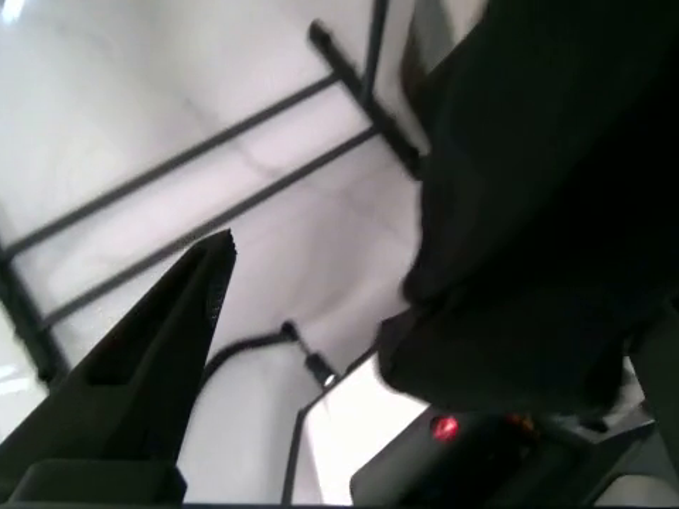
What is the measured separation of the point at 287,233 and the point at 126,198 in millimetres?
288

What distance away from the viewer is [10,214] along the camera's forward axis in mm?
818

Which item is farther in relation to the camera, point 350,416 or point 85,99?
point 85,99

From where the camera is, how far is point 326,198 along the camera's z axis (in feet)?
2.872

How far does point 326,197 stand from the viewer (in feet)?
2.875

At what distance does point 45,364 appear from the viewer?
2.380ft

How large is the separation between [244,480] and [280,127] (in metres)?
0.624

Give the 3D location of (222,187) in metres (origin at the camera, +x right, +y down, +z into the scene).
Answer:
(-0.212, -0.122, 0.861)

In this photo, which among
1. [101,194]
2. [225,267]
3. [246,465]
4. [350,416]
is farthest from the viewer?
[101,194]

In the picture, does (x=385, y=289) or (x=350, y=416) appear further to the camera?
(x=385, y=289)

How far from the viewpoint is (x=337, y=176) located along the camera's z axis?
890 mm

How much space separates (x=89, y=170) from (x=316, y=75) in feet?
1.508

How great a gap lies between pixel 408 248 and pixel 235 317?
33.4 centimetres

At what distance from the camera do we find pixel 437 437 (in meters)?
0.533

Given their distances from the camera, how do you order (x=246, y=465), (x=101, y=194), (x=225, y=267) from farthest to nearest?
(x=101, y=194)
(x=246, y=465)
(x=225, y=267)

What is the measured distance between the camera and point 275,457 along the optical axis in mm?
740

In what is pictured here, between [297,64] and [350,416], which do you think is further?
[297,64]

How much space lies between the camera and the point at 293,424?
0.759m

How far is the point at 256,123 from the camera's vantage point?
90.1 centimetres

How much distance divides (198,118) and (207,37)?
0.608 feet

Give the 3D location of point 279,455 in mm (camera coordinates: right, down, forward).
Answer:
(-95, 323, 742)

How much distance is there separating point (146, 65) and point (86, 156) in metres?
0.215

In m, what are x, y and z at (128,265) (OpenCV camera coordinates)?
(-0.357, 0.019, 0.807)
